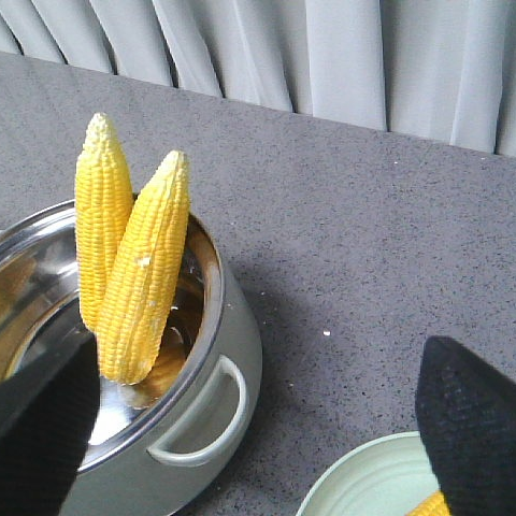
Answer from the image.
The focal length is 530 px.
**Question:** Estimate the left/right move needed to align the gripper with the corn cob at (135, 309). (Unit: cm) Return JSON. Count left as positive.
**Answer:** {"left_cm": 9}

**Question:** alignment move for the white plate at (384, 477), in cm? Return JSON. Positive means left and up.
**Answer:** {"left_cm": -9, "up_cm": -22}

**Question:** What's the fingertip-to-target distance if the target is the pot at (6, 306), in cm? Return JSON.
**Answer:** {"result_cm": 39}

